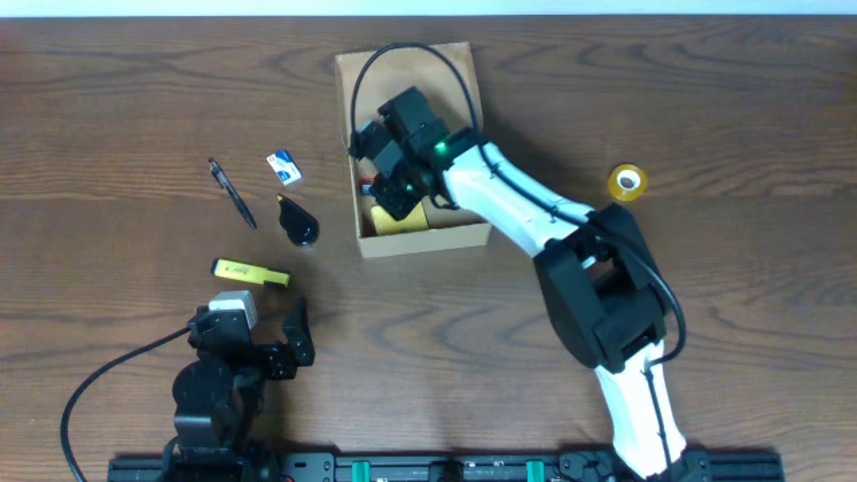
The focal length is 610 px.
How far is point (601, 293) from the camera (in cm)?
54.7
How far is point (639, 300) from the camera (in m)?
0.539
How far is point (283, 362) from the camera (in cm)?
70.6
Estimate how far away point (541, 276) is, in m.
0.527
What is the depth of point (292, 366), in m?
0.725
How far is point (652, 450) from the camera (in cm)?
64.5
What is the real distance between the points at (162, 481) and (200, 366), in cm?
12.2
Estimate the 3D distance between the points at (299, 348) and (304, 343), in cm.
1.0
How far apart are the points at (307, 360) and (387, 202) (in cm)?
23.2
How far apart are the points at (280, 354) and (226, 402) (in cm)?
11.1
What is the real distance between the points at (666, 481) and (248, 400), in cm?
46.7
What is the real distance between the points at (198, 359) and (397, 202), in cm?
33.5
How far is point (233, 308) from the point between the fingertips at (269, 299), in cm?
4.8
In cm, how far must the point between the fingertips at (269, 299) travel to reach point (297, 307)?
6.0
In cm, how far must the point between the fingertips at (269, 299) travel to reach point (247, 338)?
8.4
